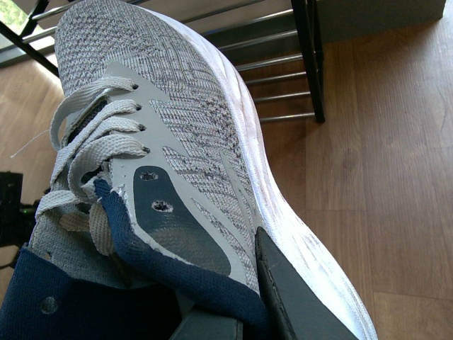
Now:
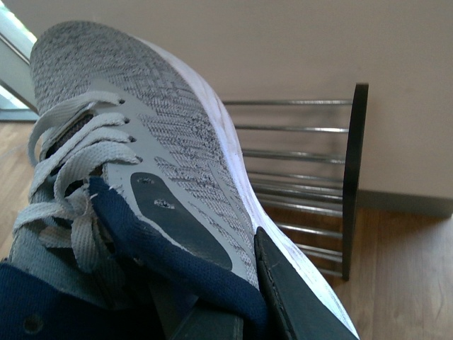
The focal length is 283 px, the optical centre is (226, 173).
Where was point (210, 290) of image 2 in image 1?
on the gripper
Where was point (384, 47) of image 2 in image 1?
out of view
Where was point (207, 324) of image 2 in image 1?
on the gripper
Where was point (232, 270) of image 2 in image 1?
on the gripper
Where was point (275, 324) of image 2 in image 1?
on the gripper
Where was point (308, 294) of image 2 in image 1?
on the gripper
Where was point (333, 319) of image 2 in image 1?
on the gripper
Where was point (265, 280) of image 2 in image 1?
on the gripper
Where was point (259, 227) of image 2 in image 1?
on the gripper
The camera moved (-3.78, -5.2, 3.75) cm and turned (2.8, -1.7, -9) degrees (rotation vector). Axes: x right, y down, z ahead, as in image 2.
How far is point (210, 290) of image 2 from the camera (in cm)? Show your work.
In image 1: it moves with the camera, so can't triangulate
Estimated depth ≈ 6.1 cm
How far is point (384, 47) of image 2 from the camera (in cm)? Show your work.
In image 1: out of view, so can't triangulate
Estimated depth ≈ 39.1 cm
